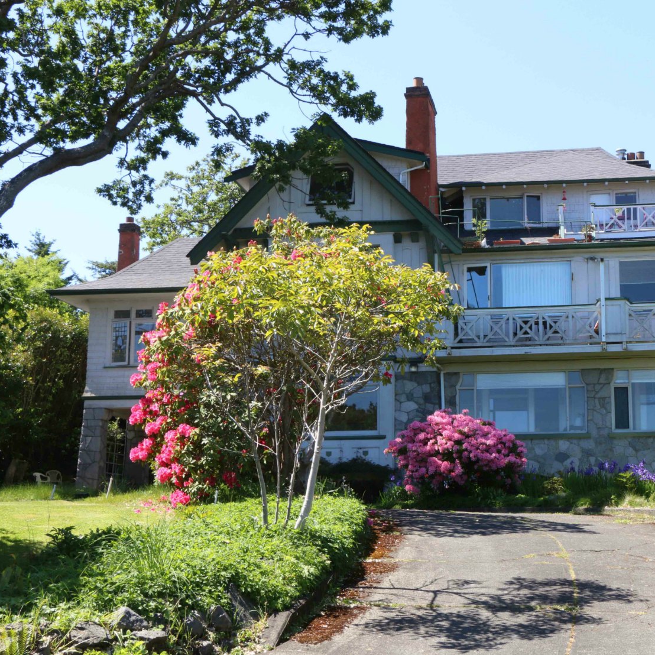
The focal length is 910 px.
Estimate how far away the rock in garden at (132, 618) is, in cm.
669.5
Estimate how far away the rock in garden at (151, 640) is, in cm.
669.5
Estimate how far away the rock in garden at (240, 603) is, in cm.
785.9
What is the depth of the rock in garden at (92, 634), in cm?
637.5
